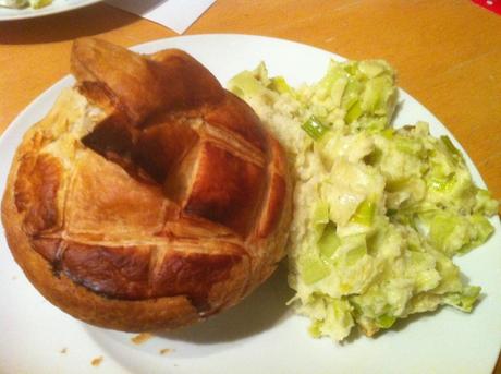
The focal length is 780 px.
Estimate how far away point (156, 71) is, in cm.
36.8
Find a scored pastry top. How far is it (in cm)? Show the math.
Pixel: (154, 182)
Edge pixels: (51, 112), (276, 263)
Apparent size = sqrt((276 - 51)^2 + (263 - 112)^2) = 271 px
Physical size ≈ 12.4 cm
Depth = focal length * physical size / apparent size = 780 * 12.4 / 271 = 35.7 cm
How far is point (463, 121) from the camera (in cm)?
49.7
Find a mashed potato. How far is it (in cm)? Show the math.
Pixel: (368, 201)
Edge pixels: (316, 83), (418, 312)
Apparent size = sqrt((418 - 316)^2 + (312 - 83)^2) = 251 px
Physical size ≈ 13.3 cm
Depth = focal length * physical size / apparent size = 780 * 13.3 / 251 = 41.3 cm
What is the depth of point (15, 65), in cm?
51.9
